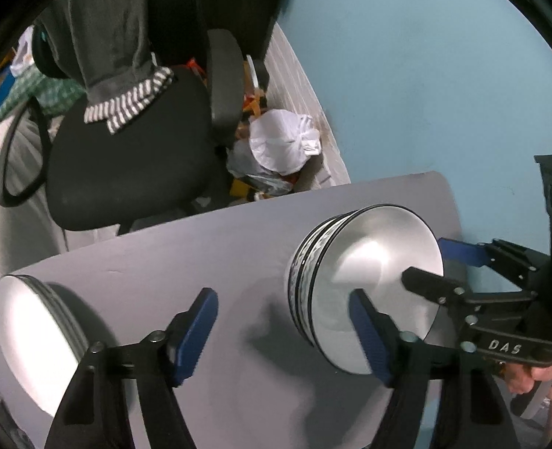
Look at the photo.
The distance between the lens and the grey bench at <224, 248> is 196mm.
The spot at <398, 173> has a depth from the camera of 382mm.
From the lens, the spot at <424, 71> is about 236mm away.
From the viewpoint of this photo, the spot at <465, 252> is 142mm away.
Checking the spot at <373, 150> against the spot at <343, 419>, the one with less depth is the spot at <343, 419>.
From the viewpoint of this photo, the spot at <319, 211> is 221mm away.
